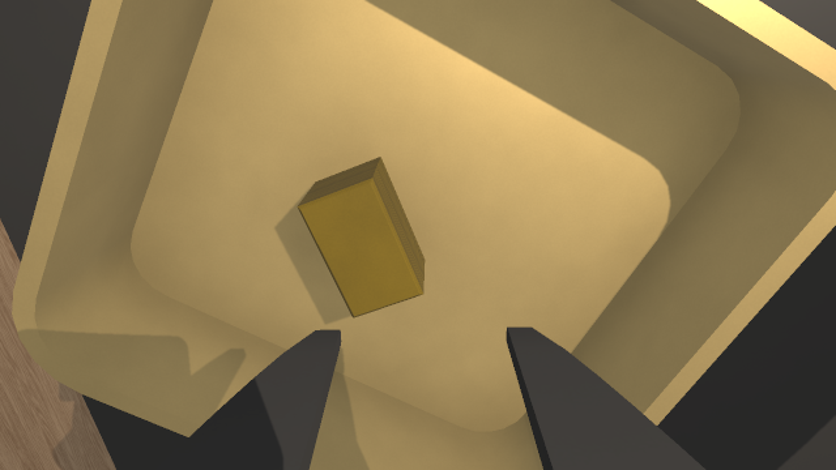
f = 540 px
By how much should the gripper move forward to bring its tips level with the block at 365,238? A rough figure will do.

Roughly 87 mm ahead of the tips.

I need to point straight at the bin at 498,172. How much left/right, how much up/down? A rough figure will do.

You'd go 34 mm to the right and 11 mm up.

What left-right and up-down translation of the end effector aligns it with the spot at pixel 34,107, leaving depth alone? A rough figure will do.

170 mm to the left and 38 mm up.

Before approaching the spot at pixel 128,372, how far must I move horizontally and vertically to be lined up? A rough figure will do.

Jog 118 mm to the left and 60 mm down.

